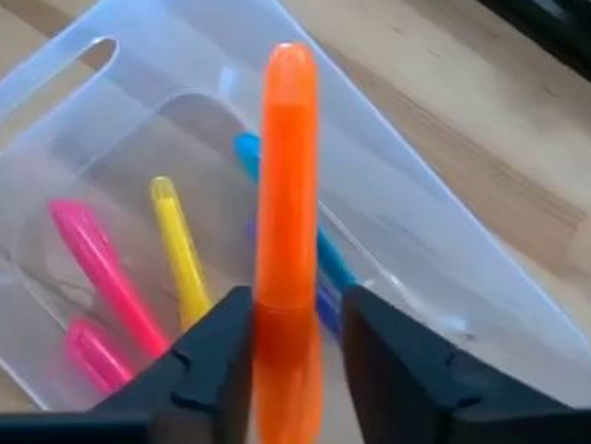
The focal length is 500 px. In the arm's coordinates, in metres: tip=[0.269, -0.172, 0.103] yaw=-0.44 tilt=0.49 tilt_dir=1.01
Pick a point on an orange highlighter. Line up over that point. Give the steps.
Orange highlighter: pixel (287, 366)
Spot straight below the gripper: (301, 305)
Error right in the picture ~ -0.005 m
Error up in the picture ~ -0.011 m
Picture right, in the arm's axes = (cos(yaw), sin(yaw)) = (cos(-0.44), sin(-0.44)) = (0.905, -0.426)
Picture up, in the arm's axes = (-sin(yaw), cos(yaw)) = (0.426, 0.905)
Move = error right * picture right + error up * picture up = -0.005 * (0.905, -0.426) + (-0.011) * (0.426, 0.905) = (-0.009, -0.008) m
Goal = tip + move = (0.269, -0.172) + (-0.009, -0.008) = (0.260, -0.180) m
Length of the move = sqrt((-0.009)**2 + (-0.008)**2) = 0.012 m
Already lined up (within 0.02 m)? 0.012 < 0.02, so yes
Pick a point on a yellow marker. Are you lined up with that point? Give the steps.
Yellow marker: pixel (188, 272)
Spot straight below the gripper: (301, 305)
Error right in the picture ~ -0.031 m
Error up in the picture ~ 0.010 m
Picture right, in the arm's axes = (cos(yaw), sin(yaw)) = (cos(-0.44), sin(-0.44)) = (0.905, -0.426)
Picture up, in the arm's axes = (-sin(yaw), cos(yaw)) = (0.426, 0.905)
Move = error right * picture right + error up * picture up = -0.031 * (0.905, -0.426) + 0.010 * (0.426, 0.905) = (-0.024, 0.022) m
Goal = tip + move = (0.269, -0.172) + (-0.024, 0.022) = (0.245, -0.150) m
Length of the move = sqrt((-0.024)**2 + 0.022**2) = 0.033 m
Lined up (within 0.02 m)? 0.033 >= 0.02, so no
